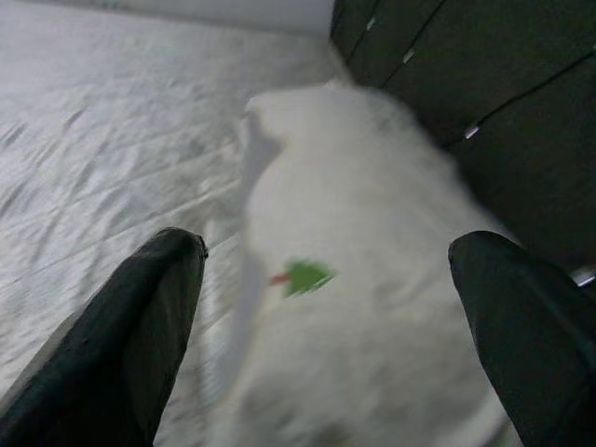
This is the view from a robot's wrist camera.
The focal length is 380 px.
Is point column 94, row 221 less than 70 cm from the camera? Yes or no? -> yes
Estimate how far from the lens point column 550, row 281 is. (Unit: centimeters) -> around 7.2 cm
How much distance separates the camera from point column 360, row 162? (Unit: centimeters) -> around 45.4 cm
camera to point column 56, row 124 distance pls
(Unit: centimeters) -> around 73.6 cm
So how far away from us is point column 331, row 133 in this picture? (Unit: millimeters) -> around 505 mm
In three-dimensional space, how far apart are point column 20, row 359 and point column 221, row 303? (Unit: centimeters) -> around 21.5 cm
